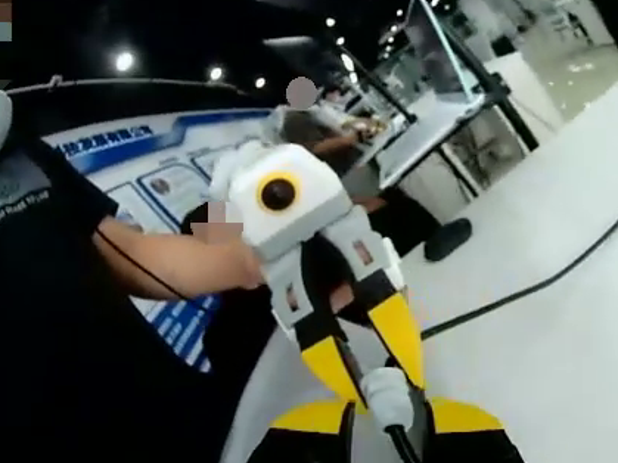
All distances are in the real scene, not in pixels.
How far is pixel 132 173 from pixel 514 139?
2.466 metres

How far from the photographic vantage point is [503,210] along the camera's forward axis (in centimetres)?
43.0

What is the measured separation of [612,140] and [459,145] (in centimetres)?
221.5

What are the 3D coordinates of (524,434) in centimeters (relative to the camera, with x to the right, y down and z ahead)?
(16.4, 16.5, 16.6)

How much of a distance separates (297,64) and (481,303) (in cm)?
130.1

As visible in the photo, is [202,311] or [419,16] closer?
[419,16]

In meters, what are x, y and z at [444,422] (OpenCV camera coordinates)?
(0.038, 0.057, 0.074)

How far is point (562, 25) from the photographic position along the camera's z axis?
246.5cm

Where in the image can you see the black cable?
(403, 441)

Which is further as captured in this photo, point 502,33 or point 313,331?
point 502,33

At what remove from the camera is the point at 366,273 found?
7.20 inches

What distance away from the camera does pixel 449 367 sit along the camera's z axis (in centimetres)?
29.7

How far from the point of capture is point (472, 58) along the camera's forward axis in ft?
1.760

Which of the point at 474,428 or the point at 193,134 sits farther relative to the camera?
the point at 193,134

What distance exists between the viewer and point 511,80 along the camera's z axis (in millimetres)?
1456

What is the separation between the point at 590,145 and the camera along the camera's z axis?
335 mm

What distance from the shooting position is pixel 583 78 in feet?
6.524

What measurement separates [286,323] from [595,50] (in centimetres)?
457.1
